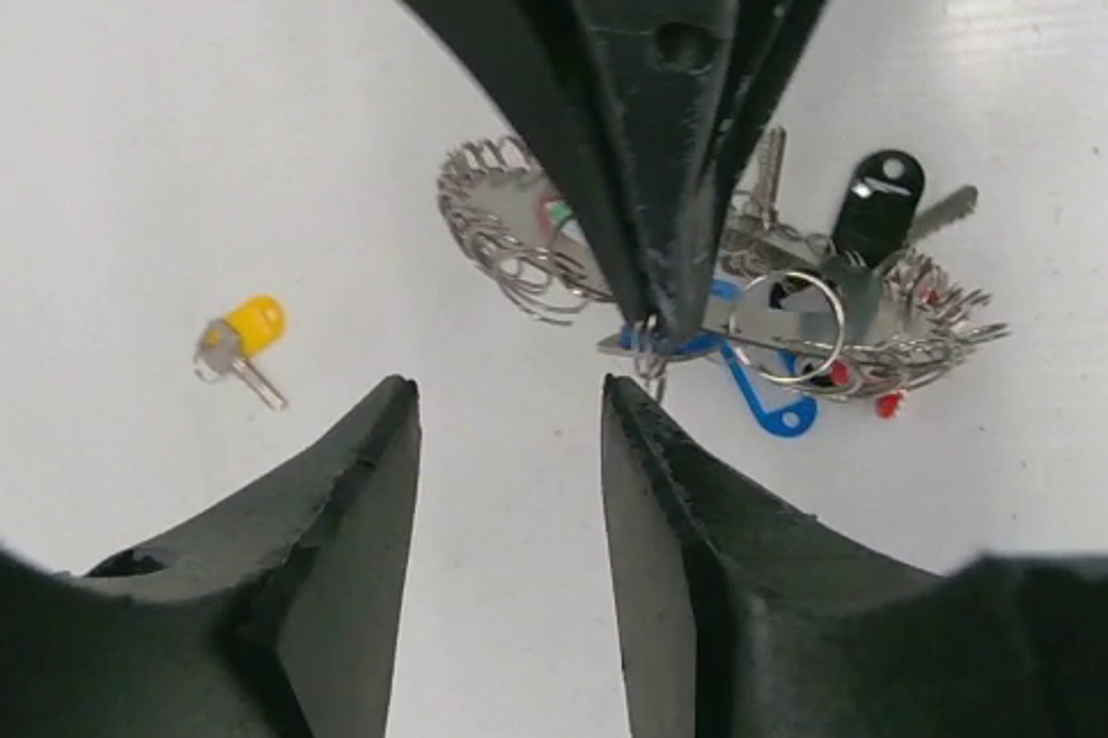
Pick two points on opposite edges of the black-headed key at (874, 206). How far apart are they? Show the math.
Physical span ~ 2.2 cm
Edge pixels: (845, 196), (913, 219)
Span in pixels = sqrt((913 - 845)**2 + (219 - 196)**2) = 72 px
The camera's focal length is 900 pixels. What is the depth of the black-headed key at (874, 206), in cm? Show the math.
Distance from the camera = focal length * physical span / span in pixels = 900 * 2.2 / 72 = 27.5 cm
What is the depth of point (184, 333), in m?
0.43
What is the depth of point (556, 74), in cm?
11.6
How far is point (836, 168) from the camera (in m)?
0.30
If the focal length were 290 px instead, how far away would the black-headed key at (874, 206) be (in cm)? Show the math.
Distance from the camera = focal length * physical span / span in pixels = 290 * 2.2 / 72 = 8.9 cm
